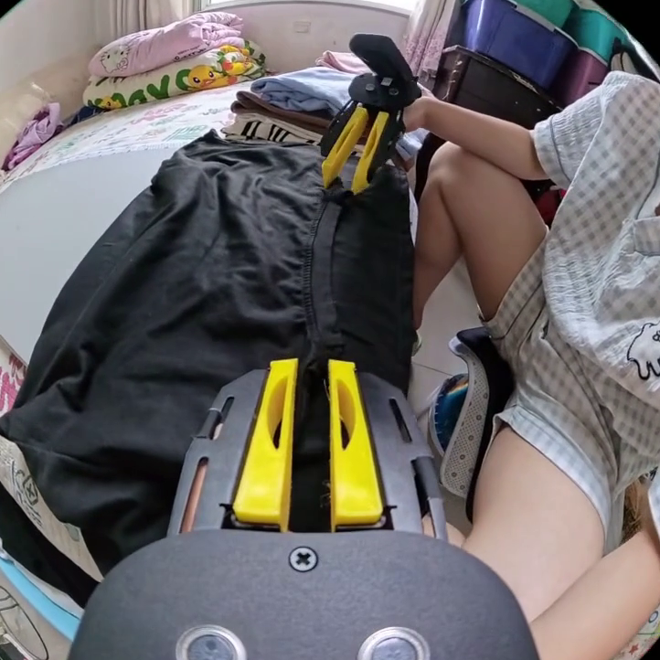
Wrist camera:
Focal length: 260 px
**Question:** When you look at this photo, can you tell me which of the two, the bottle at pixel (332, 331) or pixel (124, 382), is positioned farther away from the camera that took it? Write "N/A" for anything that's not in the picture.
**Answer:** N/A

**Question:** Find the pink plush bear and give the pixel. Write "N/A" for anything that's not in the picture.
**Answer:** N/A

**Question:** Where in the image do you see the black garment, and how far from the camera (in centimeters)? Write "N/A" for anything that's not in the picture.
**Answer:** (234, 257), 22 cm

**Question:** Quick one: depth of pixel (472, 331)? (in centimeters)
**Answer:** 56 cm

